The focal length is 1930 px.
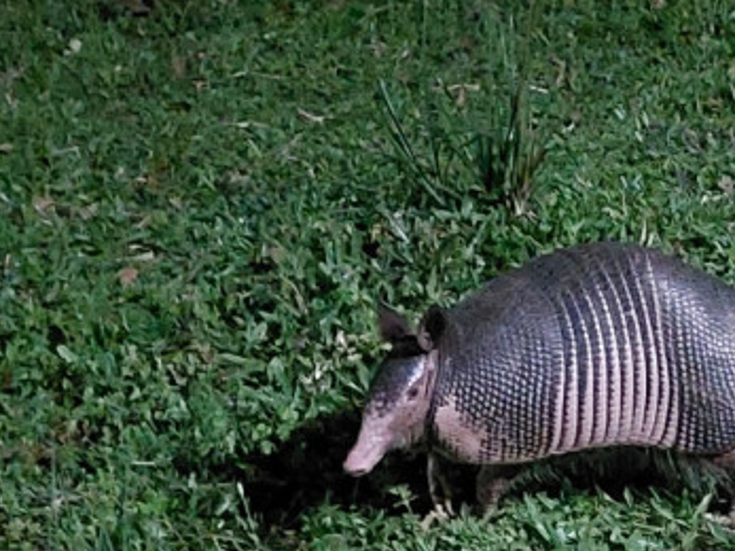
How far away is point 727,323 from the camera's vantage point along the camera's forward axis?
3988mm

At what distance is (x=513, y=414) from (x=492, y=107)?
7.06ft

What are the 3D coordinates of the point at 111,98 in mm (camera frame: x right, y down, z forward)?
(-812, -561, 6267)

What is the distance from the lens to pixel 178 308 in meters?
4.98

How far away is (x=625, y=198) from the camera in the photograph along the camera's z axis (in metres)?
5.30

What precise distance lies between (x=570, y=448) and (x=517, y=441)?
13cm

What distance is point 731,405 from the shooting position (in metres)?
3.94

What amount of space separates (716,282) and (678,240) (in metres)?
1.01

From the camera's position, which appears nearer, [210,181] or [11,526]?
[11,526]

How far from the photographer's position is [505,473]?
13.5ft

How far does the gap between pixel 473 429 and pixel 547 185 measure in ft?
5.10

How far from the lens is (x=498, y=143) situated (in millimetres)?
5189

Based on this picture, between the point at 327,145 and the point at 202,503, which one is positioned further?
the point at 327,145

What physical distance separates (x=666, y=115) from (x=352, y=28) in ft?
4.15

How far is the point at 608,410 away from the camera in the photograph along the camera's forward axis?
156 inches

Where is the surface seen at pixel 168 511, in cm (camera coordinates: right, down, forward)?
(-43, 51, 424)

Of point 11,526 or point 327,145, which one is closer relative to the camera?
point 11,526

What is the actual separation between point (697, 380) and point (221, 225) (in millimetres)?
1832

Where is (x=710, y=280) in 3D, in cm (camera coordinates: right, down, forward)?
(73, 1, 408)

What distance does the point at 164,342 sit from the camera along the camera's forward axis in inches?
192

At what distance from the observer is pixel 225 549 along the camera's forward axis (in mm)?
4146
